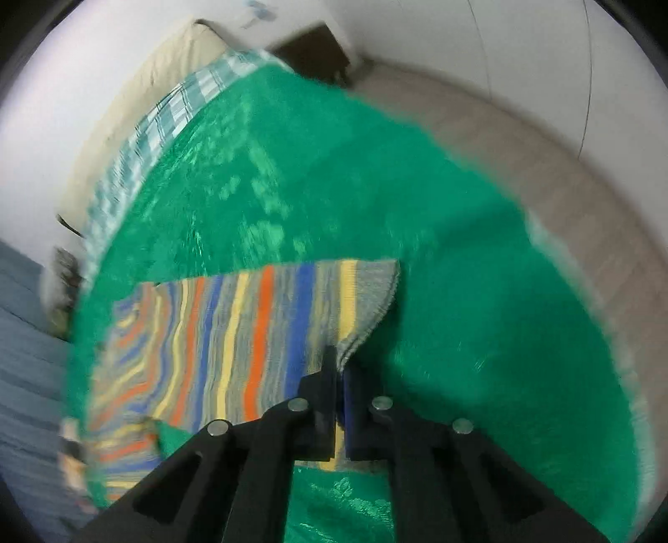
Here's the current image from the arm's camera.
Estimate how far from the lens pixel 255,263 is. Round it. The depth is 17 cm.
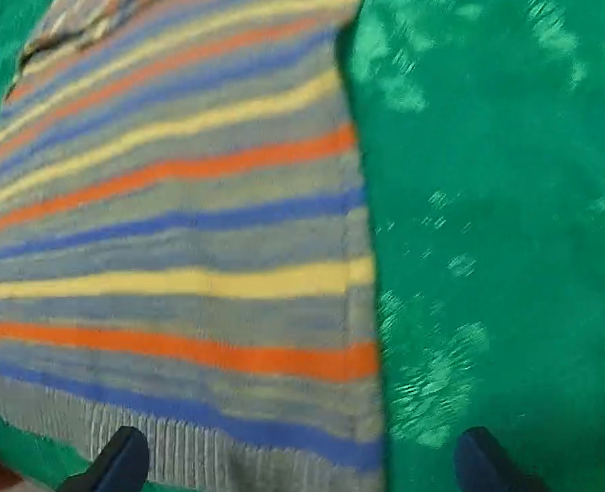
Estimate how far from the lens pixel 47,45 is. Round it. The depth is 31 cm.
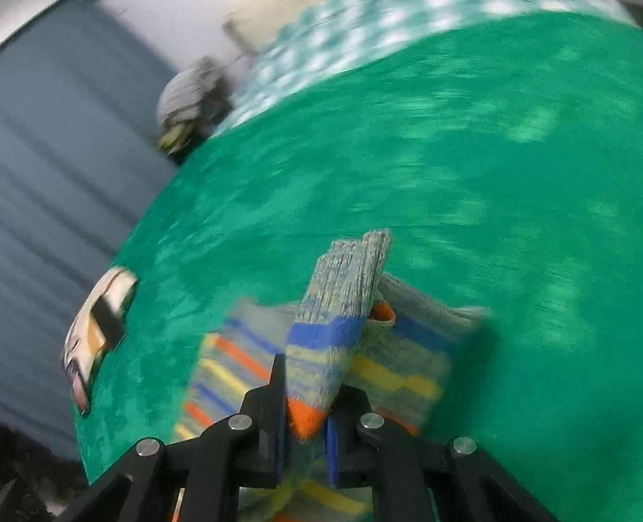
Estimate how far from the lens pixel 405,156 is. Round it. The depth is 34 cm.
